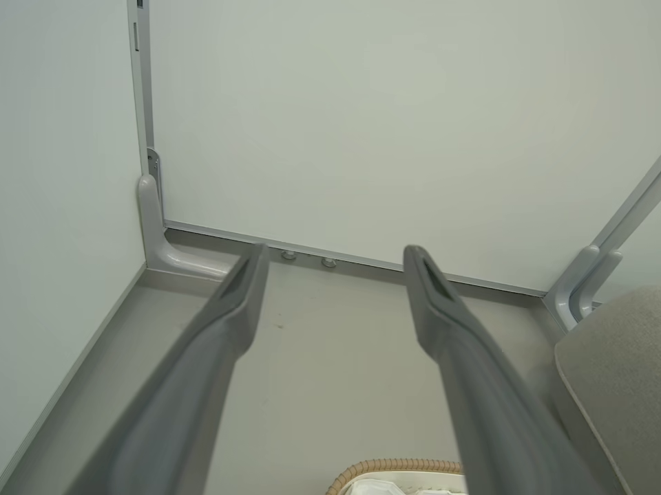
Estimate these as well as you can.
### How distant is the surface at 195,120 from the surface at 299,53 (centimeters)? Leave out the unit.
21.5

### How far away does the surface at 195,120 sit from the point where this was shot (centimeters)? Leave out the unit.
57.9

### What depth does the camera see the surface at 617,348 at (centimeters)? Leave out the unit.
50.3

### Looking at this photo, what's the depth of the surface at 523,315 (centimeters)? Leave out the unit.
87.5

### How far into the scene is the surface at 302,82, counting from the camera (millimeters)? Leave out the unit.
544

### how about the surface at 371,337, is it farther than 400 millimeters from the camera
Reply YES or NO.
YES

